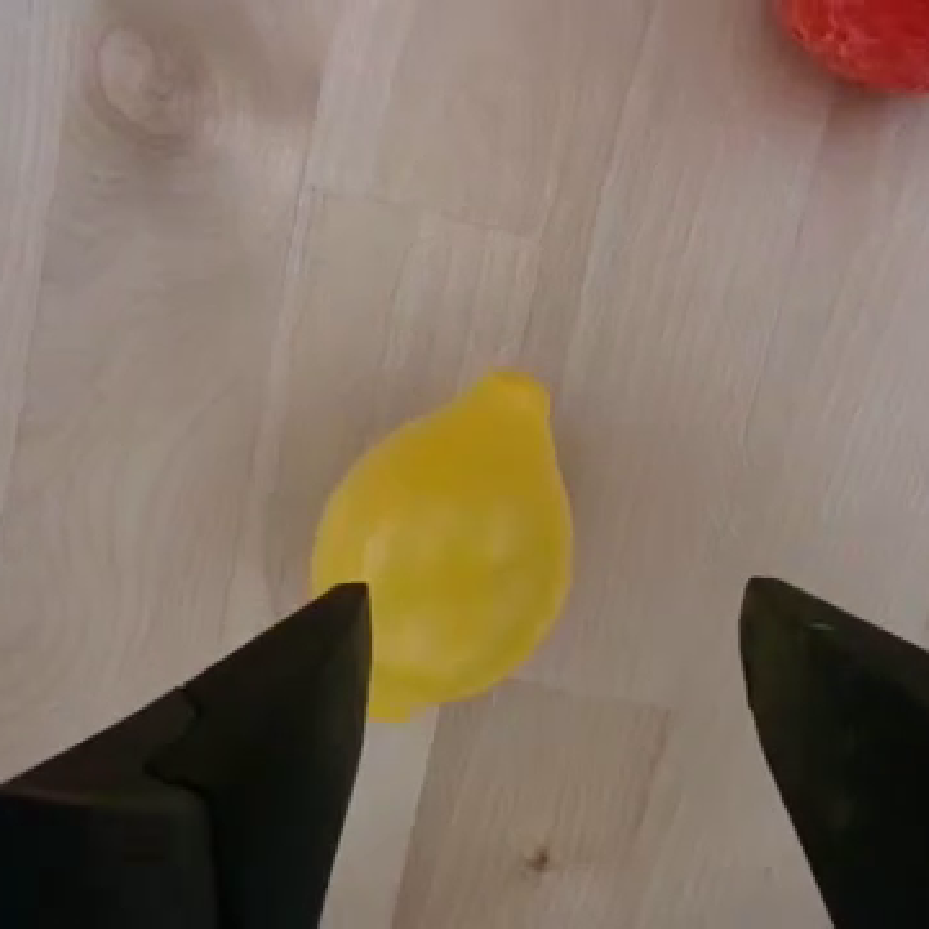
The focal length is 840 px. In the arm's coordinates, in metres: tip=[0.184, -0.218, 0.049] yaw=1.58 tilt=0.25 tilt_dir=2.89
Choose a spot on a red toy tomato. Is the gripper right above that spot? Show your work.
Red toy tomato: at (907, 47)
Spot straight below the gripper: (511, 571)
Error right in the image ≈ 0.065 m
Error up in the image ≈ 0.083 m
Image right, in the arm's axes = (cos(yaw), sin(yaw)) = (cos(1.58), sin(1.58)) = (-0.009, 1.000)
Image up, in the arm's axes = (-sin(yaw), cos(yaw)) = (-1.000, -0.009)
Move = error right × image right + error up × image up = 0.065 × (-0.009, 1.000) + 0.083 × (-1.000, -0.009) = (-0.084, 0.064) m
Target = tip + move = (0.184, -0.218) + (-0.084, 0.064) = (0.100, -0.154) m
Length of the move = √((-0.084)² + 0.064²) = 0.106 m
Lined up (within 0.02 m)? 0.106 ≥ 0.02, so no
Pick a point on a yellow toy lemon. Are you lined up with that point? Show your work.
Yellow toy lemon: at (447, 514)
Spot straight below the gripper: (511, 571)
Error right in the image ≈ -0.010 m
Error up in the image ≈ 0.009 m
Image right, in the arm's axes = (cos(yaw), sin(yaw)) = (cos(1.58), sin(1.58)) = (-0.009, 1.000)
Image up, in the arm's axes = (-sin(yaw), cos(yaw)) = (-1.000, -0.009)
Move = error right × image right + error up × image up = -0.010 × (-0.009, 1.000) + 0.009 × (-1.000, -0.009) = (-0.009, -0.010) m
Target = tip + move = (0.184, -0.218) + (-0.009, -0.010) = (0.175, -0.228) m
Length of the move = √((-0.009)² + (-0.010)²) = 0.013 m
Lined up (within 0.02 m)? 0.013 < 0.02, so yes
